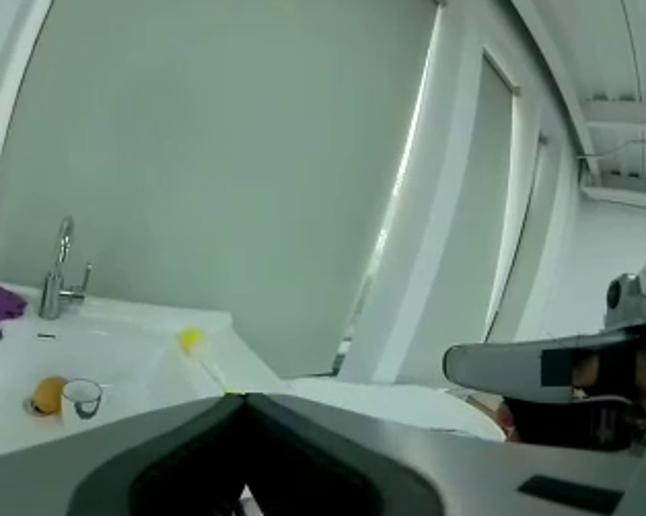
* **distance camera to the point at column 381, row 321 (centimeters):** 154.7
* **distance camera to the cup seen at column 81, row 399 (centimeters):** 44.5
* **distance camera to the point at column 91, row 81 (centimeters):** 60.5
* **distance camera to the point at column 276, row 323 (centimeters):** 123.1
